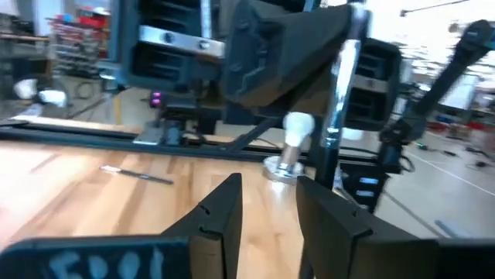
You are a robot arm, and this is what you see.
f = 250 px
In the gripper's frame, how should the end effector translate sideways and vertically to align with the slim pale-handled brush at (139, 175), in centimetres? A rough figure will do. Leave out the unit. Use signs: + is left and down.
21, 16
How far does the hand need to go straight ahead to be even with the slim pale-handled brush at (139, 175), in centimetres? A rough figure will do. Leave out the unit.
31
